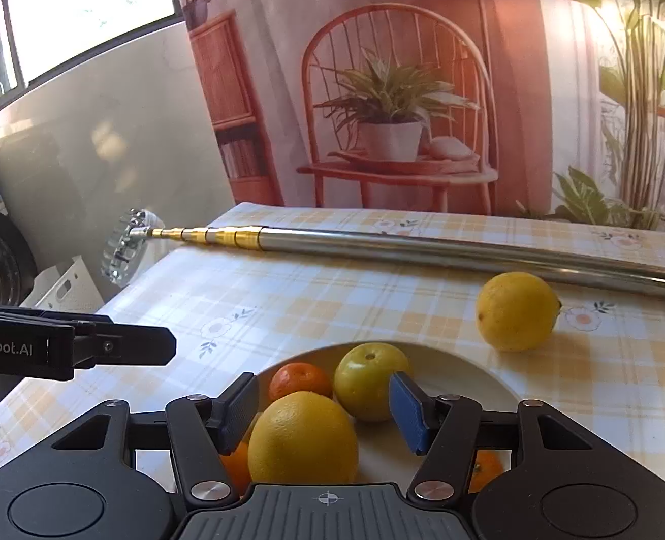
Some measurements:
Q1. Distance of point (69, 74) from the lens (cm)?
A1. 93.5 centimeters

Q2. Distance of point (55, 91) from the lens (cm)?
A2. 94.2 centimeters

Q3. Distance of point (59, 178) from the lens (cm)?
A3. 107.5 centimeters

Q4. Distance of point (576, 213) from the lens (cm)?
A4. 61.5 centimeters

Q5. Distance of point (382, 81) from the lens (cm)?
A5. 68.3 centimeters

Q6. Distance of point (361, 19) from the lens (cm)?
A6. 62.3 centimeters

